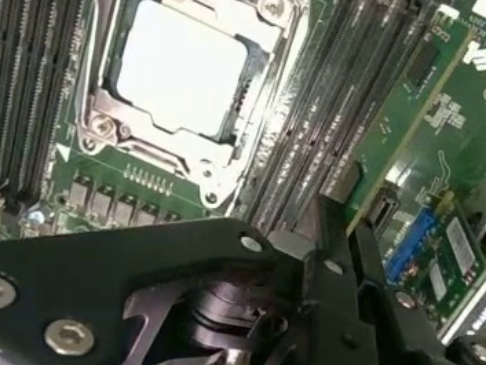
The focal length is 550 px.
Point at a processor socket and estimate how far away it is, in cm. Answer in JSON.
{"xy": [196, 40], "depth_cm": 20.0}
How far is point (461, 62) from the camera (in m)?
0.202
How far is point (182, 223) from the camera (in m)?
0.109
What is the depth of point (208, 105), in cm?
21.1
